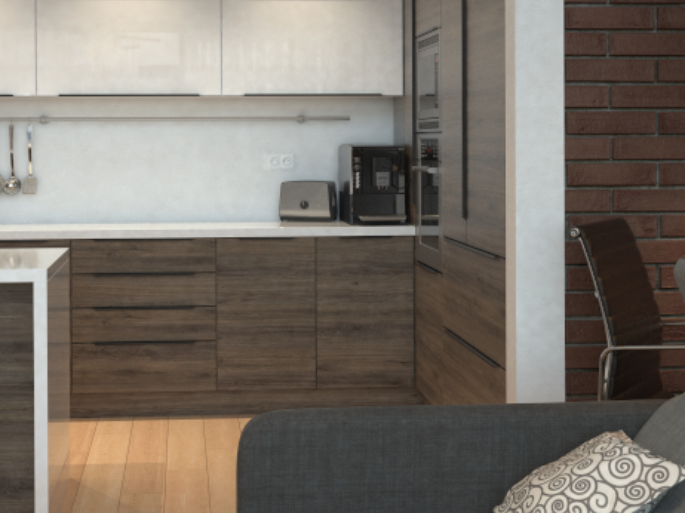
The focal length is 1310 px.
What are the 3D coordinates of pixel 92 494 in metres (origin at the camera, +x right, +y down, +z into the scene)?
(-0.88, 0.83, 4.68)

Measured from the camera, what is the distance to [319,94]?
242 inches

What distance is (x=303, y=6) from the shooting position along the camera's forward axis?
20.1ft

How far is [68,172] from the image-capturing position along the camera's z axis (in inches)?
251

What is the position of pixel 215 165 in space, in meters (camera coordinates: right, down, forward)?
(-0.63, -0.45, 6.45)

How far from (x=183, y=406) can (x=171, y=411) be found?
0.19 feet

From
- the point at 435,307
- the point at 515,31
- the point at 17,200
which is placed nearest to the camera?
the point at 515,31

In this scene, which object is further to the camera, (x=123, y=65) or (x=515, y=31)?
(x=123, y=65)

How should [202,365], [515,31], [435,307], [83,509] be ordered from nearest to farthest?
1. [515,31]
2. [83,509]
3. [435,307]
4. [202,365]

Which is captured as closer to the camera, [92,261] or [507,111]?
[507,111]

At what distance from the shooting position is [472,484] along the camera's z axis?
9.52 feet

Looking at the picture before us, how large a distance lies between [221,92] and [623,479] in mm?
3894

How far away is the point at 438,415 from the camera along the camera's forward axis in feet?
9.48

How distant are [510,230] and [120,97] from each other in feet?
8.20

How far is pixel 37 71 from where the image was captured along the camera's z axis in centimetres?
600

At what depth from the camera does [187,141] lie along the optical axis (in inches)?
253

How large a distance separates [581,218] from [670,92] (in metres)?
0.50

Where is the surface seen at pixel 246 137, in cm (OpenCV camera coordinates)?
(-47, -59, 646)

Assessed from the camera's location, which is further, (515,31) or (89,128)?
(89,128)

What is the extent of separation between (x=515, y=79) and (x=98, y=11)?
2.56m

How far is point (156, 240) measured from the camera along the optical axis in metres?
5.87

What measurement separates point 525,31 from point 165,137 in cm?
269

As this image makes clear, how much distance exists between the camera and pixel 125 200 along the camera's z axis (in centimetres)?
641
